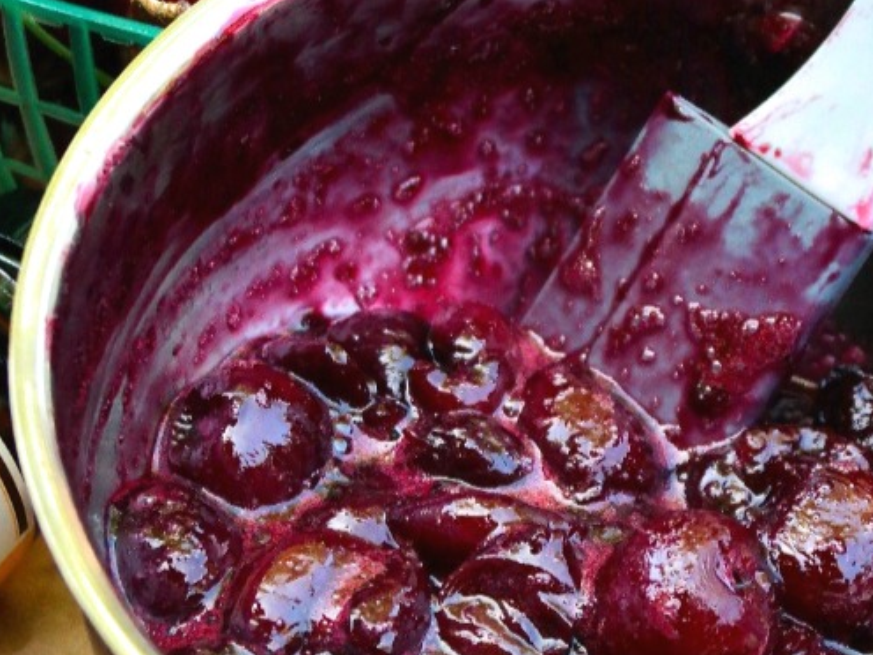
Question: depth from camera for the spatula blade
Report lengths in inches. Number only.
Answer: 14.4

